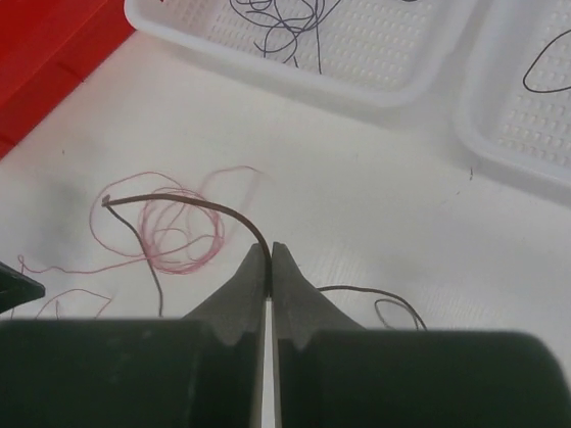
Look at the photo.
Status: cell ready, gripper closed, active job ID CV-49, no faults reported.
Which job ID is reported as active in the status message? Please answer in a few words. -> Job ID CV-49
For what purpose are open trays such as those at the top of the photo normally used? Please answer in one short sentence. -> They are normally used for holding and sorting small items.
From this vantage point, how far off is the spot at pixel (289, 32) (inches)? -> The depth is 19.5 inches.
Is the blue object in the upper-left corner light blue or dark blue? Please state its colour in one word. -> Red
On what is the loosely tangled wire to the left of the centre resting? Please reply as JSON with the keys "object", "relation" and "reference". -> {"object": "tangled wire", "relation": "on", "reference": "white surface"}
